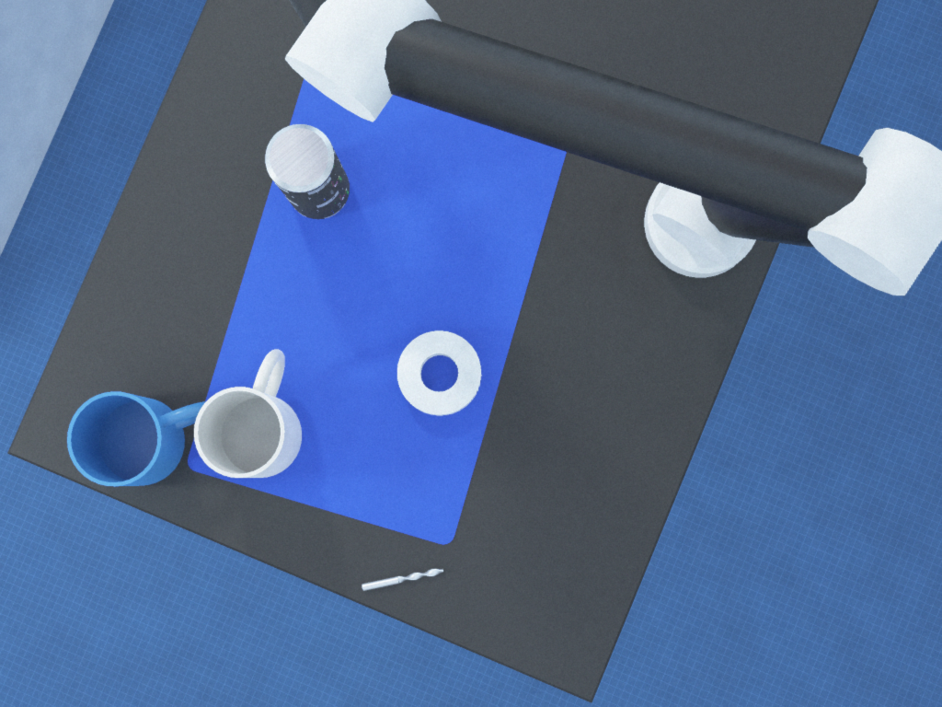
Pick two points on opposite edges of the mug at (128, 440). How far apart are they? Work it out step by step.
Physical span ≈ 9.9 cm
Endpoints: (68, 433), (183, 447)
Span in the image = √((183 − 68)² + (447 − 433)²) = 116 px
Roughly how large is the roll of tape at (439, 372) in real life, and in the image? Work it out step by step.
Physical span ≈ 7.0 cm
Endpoints: (439, 330), (439, 414)
Span in the image = 414 − 330 = 84 px
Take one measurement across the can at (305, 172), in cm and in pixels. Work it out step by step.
Physical span ≈ 5.0 cm
Endpoints: (278, 186), (337, 157)
Span in the image = √((337 − 278)² + (186 − 157)²) = 66 px
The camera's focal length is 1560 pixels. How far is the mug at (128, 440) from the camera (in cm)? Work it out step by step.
Distance from the camera = focal length × physical span ÷ span in the image = 1560 × 9.9 ÷ 116 = 133.1 cm
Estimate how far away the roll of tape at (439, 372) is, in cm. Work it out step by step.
Distance from the camera = focal length × physical span ÷ span in the image = 1560 × 7.0 ÷ 84 = 130.0 cm
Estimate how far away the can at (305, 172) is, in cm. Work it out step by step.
Distance from the camera = focal length × physical span ÷ span in the image = 1560 × 5.0 ÷ 66 = 118.2 cm
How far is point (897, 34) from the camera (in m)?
2.037
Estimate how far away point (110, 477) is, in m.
1.272
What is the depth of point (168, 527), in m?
2.002
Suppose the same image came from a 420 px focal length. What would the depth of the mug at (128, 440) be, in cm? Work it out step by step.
Distance from the camera = focal length × physical span ÷ span in the image = 420 × 9.9 ÷ 116 = 35.8 cm
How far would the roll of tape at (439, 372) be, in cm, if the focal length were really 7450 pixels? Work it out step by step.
Distance from the camera = focal length × physical span ÷ span in the image = 7450 × 7.0 ÷ 84 = 620.8 cm
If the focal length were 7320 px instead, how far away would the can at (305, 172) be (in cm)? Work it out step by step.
Distance from the camera = focal length × physical span ÷ span in the image = 7320 × 5.0 ÷ 66 = 554.5 cm
